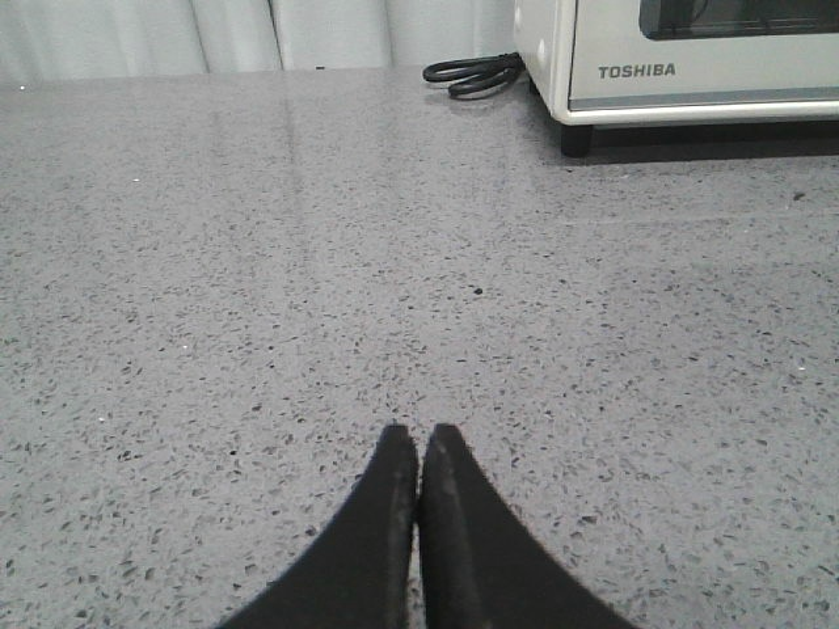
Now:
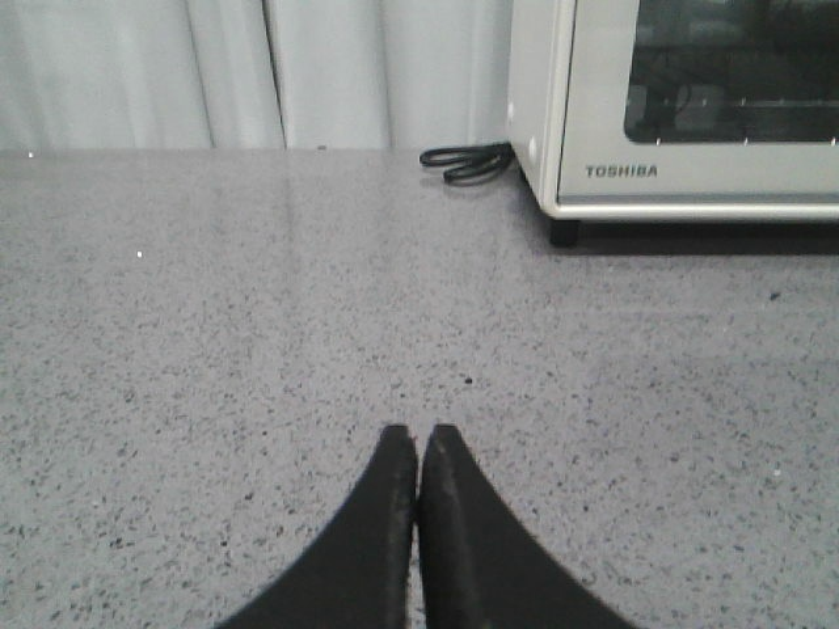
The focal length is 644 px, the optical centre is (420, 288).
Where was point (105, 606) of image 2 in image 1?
[115, 514]
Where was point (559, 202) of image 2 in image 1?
[570, 107]
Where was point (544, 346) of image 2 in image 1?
[556, 255]
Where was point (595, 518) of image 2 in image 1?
[612, 417]
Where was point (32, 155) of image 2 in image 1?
[23, 88]
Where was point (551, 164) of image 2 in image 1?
[561, 66]
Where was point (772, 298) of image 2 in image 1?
[796, 198]
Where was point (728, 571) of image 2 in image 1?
[750, 465]
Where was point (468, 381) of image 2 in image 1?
[478, 292]
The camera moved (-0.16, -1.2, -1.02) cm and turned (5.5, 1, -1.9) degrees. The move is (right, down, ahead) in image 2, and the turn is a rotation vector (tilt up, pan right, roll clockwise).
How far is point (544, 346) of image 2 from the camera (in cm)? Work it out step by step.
In image 1: (556, 255)
Lens distortion: small
With the camera's turn undone = (556, 255) rotated by (-5.5, -1, 1.9) degrees = (544, 321)
Disparity in y = 321 - 346 = -25 px
Pixels from centre = 321 - 288 = 33 px
Depth = (focal length · move down - pixels from centre · move ahead) / disparity = (644 · (-1.2) - 33 · (-1.02)) / (-25) = (-772.8 - (-33.66)) / (-25) = -739.14 / (-25) = 29.6 cm
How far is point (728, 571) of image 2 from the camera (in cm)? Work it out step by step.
In image 1: (750, 465)
Lens distortion: small
With the camera's turn undone = (750, 465) rotated by (-5.5, -1, 1.9) degrees = (739, 543)
Disparity in y = 543 - 571 = -28 px
Pixels from centre = 543 - 288 = 255 px
Depth = (focal length · move down - pixels from centre · move ahead) / disparity = (644 · (-1.2) - 255 · (-1.02)) / (-28) = (-772.8 - (-260.1)) / (-28) = -512.7 / (-28) = 18.3 cm
